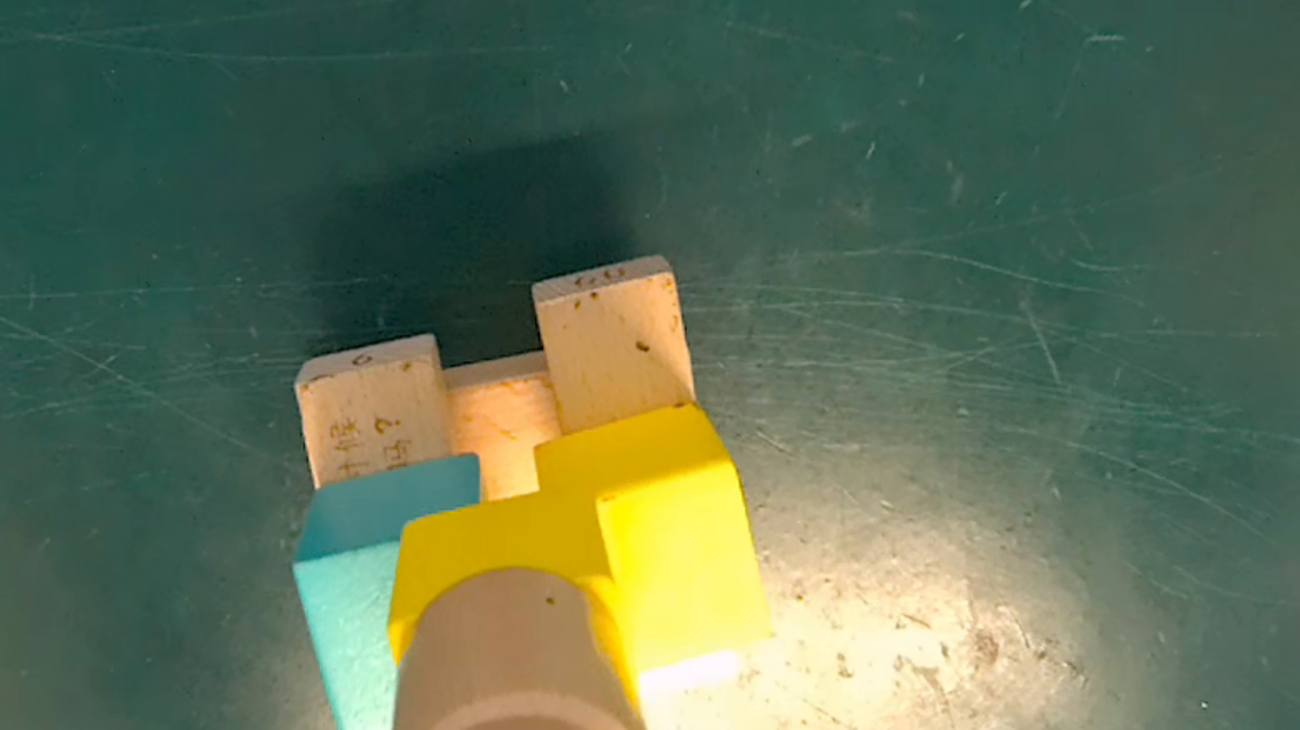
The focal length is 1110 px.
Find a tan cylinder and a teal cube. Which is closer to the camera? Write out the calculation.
Tan cylinder: at (550, 702), depth ~ 11.8 cm
Teal cube: at (350, 542), depth ~ 17.6 cm
Compare the depths: 11.8 < 17.6
Closer to the camera: tan cylinder
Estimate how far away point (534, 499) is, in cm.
17.0
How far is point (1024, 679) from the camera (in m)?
0.24
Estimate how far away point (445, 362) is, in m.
0.23
